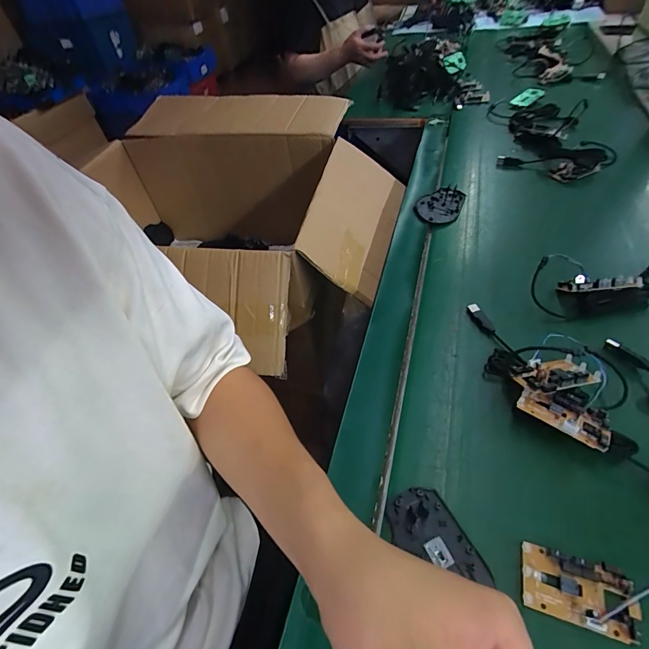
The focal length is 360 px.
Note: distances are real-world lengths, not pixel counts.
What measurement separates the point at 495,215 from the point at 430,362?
0.346 metres

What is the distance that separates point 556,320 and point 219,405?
0.414m

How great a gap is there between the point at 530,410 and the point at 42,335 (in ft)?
1.286

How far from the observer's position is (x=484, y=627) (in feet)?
0.519

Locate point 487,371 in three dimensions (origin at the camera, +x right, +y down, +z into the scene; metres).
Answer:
(0.185, 0.053, 0.413)

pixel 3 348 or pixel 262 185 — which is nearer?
pixel 3 348

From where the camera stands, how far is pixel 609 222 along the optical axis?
1.931 ft

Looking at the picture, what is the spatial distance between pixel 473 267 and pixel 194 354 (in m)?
0.418

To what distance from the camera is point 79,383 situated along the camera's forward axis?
206 millimetres

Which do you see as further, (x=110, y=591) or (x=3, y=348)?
(x=110, y=591)

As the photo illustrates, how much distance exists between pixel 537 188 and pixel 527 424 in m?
0.483

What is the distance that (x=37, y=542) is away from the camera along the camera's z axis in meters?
0.186

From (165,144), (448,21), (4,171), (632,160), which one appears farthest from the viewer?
(448,21)

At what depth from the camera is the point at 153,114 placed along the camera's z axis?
1022 mm

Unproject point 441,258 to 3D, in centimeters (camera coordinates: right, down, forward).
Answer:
(18.1, -10.1, 56.0)

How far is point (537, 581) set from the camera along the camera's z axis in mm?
283

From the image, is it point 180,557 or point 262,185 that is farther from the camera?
point 262,185

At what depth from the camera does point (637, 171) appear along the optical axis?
0.678m

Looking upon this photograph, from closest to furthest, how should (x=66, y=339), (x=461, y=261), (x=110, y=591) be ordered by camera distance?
1. (x=66, y=339)
2. (x=110, y=591)
3. (x=461, y=261)

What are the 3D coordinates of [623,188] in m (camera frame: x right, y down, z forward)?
(0.533, -0.243, 0.648)

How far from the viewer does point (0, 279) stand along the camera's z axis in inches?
6.61

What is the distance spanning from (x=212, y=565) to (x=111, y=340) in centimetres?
32.5

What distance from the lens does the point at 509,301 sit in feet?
1.538
